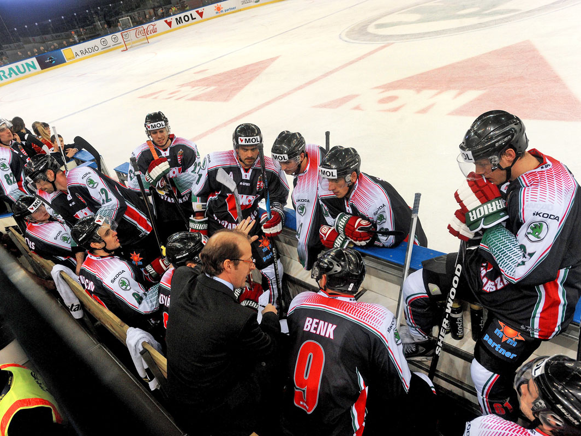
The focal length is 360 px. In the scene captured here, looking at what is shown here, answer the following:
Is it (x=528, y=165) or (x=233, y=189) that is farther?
(x=233, y=189)

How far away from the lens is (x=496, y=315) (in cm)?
186

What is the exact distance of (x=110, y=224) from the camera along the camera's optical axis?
2.75 m

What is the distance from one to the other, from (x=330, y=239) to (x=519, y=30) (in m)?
9.70

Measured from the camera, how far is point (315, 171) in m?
2.97

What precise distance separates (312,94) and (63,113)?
8.11 meters

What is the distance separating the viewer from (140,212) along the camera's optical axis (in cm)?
360

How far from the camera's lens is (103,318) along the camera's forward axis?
8.16 ft

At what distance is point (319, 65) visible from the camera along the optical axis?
33.1 feet

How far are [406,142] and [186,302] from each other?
177 inches

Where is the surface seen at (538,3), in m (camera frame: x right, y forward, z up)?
(7.62, 11.25, 6.61)

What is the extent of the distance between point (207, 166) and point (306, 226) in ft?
3.90

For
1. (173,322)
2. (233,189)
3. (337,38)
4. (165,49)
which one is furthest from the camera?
(165,49)

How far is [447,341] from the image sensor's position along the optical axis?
2404 mm

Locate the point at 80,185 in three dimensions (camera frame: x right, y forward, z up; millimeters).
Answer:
(-1939, 3245, 296)

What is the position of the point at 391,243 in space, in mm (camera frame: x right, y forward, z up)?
(707, 2525, -176)

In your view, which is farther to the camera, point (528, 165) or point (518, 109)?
point (518, 109)

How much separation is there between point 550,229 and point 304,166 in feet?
5.94

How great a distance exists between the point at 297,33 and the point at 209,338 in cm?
1513

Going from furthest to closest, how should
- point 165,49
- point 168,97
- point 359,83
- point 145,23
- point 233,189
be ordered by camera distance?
point 145,23 > point 165,49 > point 168,97 > point 359,83 > point 233,189

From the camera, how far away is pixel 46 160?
3.18m

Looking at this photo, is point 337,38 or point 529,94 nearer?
point 529,94

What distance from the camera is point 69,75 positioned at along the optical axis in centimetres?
1652
